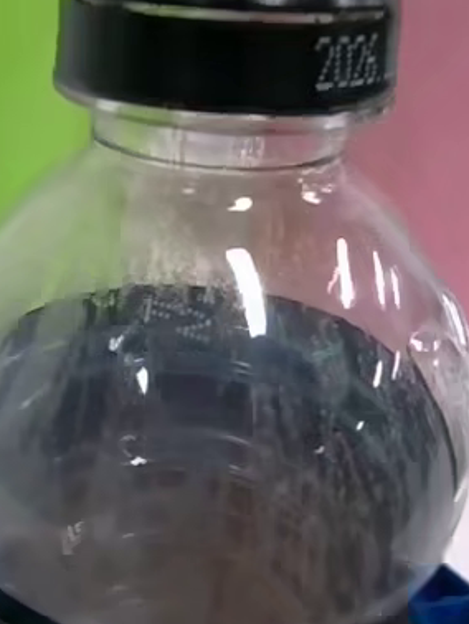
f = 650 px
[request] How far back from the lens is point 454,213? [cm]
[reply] about 29.4 cm
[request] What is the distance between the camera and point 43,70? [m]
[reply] about 0.217 m
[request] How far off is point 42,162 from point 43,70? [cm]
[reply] about 3.2 cm
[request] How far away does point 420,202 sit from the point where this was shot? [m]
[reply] about 0.291 m
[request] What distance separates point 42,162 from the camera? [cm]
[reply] about 23.2 cm
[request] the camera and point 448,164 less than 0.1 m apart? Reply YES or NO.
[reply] NO
